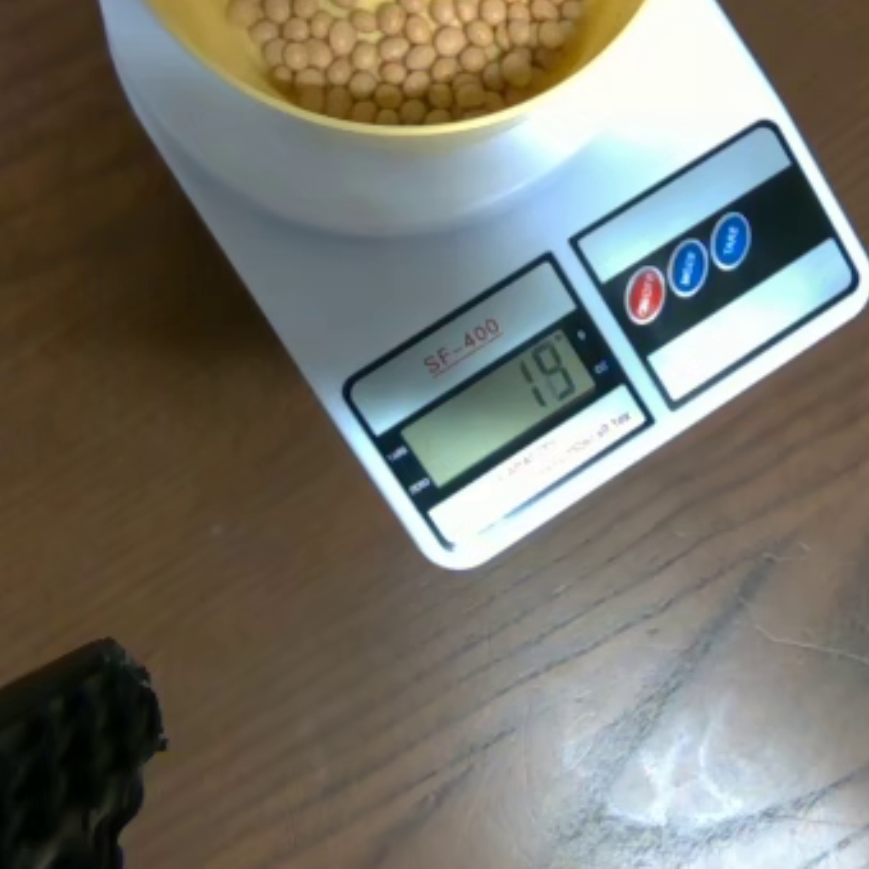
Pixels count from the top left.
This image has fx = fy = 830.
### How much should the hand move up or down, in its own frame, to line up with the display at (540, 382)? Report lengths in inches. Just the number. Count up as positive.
-0.8

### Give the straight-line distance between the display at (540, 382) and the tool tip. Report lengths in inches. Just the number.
5.4

